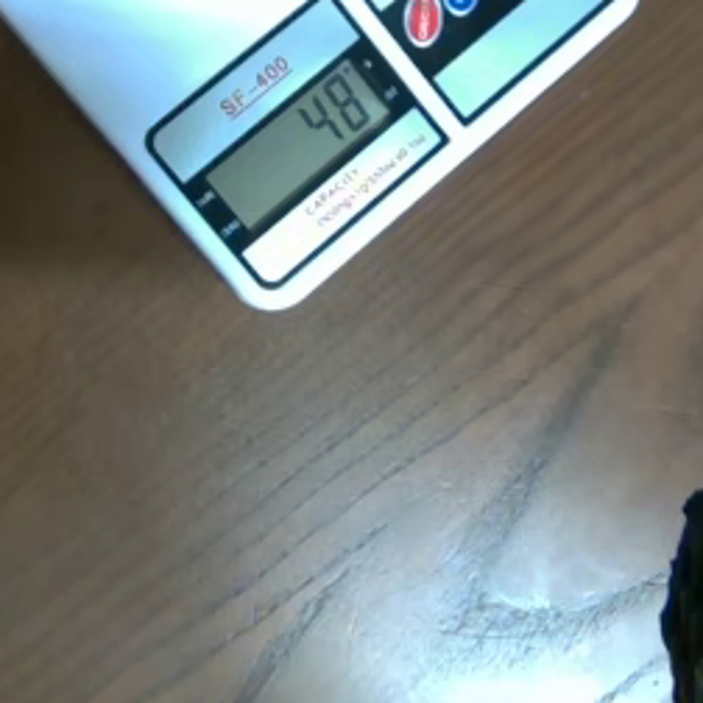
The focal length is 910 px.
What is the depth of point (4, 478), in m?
0.254
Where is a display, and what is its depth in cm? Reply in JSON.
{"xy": [336, 110], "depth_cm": 25.3}
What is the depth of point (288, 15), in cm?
25.1
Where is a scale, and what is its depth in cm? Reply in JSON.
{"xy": [299, 46], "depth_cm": 25.2}
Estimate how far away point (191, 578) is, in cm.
25.5
